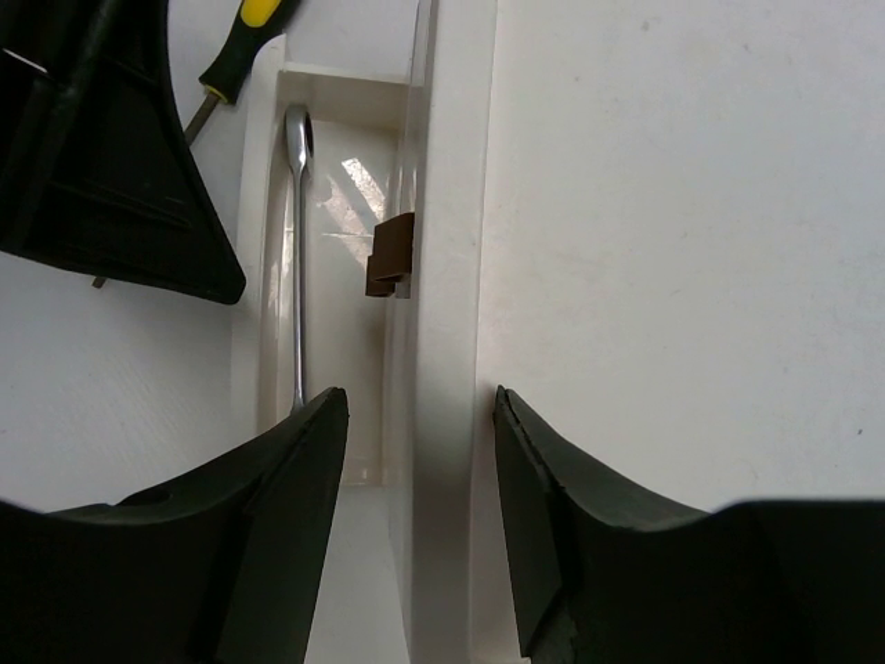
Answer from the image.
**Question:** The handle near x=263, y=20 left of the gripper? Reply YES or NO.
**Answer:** YES.

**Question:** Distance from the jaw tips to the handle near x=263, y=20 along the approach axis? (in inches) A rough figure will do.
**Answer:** 11 inches along the approach axis.

